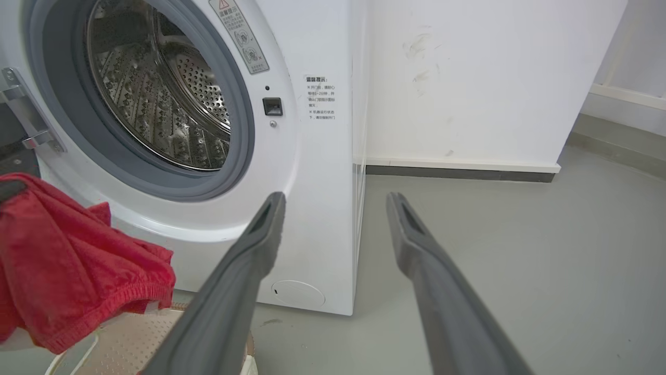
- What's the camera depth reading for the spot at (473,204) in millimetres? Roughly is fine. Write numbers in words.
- eight hundred sixty millimetres
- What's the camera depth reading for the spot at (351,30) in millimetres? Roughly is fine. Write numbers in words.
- two hundred forty-five millimetres
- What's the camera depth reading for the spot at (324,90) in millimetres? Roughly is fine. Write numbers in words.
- two hundred seventy-five millimetres
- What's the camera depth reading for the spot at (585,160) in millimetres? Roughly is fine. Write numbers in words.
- one thousand seventeen millimetres
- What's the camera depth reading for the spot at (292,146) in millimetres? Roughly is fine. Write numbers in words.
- three hundred forty-one millimetres
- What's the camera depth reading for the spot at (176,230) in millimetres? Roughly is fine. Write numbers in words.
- four hundred ninety millimetres
